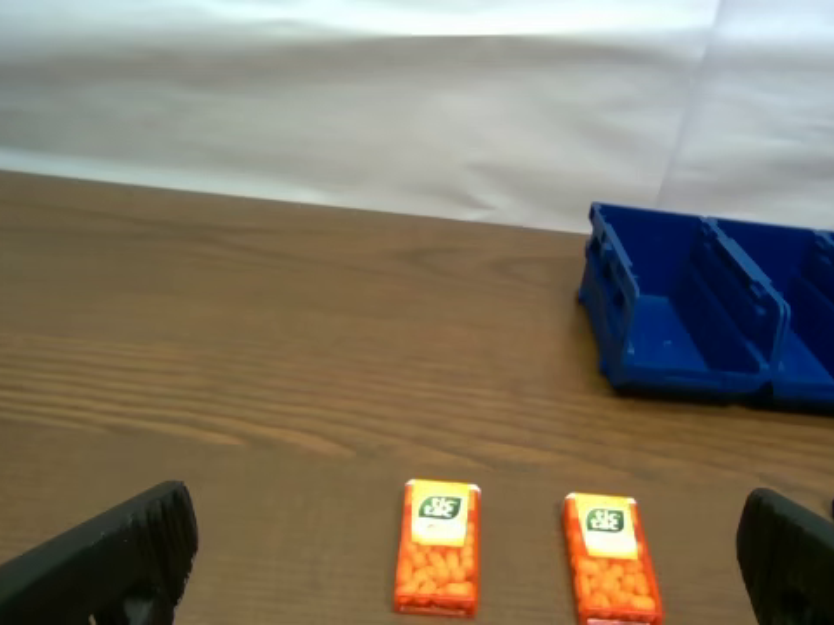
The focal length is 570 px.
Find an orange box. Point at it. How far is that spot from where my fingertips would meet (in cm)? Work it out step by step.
Where the fingertips would meet: at (456, 522), depth ≈ 9.6 cm
Orange box: at (438, 547), depth ≈ 26.2 cm
Ahead = object depth - fingertip depth = 26.2 - 9.6 = 16.6 cm
Right of the fingertips ≈ -0.8 cm
Down from the fingertips ≈ 7.3 cm
Straight-line distance = sqrt(ahead^2 + right^2 + down^2) = sqrt(16.6^2 + (-0.8)^2 + 7.3^2) = 18.2 cm
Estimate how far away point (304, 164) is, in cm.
58.2
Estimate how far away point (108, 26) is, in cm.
52.3
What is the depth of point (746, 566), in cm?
9.1
